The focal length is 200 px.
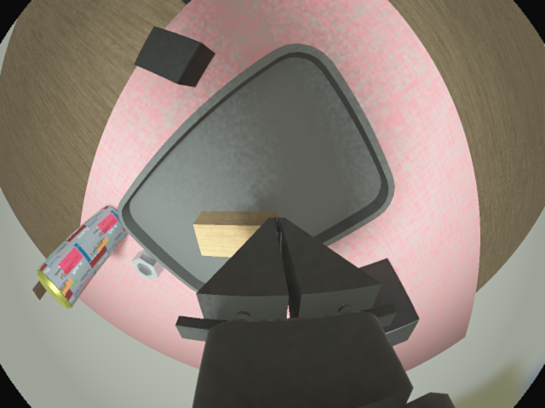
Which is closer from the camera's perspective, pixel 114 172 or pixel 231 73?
pixel 231 73

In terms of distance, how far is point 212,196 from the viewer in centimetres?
18.2

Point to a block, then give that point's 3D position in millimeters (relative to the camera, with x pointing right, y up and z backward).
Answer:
(226, 230), at (-40, -24, -170)

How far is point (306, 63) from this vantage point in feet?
0.41

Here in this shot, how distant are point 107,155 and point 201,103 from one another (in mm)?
131

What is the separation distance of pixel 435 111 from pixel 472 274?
41.3cm

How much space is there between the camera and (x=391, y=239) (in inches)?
8.16

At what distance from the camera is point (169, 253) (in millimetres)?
221

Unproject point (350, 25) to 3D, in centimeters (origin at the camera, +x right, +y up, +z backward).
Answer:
(6.5, 15.0, -10.6)

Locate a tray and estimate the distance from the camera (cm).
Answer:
(262, 162), 16.6 cm

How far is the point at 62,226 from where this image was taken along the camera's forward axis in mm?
1421

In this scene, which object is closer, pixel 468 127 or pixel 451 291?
pixel 451 291

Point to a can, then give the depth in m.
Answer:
[81,256], 0.125 m

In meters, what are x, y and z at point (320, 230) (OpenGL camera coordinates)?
(0.050, -0.028, -0.198)

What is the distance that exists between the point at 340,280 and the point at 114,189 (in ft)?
0.82

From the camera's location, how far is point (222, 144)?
15.9 centimetres

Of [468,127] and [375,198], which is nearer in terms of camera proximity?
[375,198]

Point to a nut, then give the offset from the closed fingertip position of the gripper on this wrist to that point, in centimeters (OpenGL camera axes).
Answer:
[150,263], offset (-16.1, -5.8, -6.1)

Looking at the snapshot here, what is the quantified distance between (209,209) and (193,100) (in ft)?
0.34

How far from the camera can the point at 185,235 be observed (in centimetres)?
20.5

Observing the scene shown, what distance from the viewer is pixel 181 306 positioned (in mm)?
287
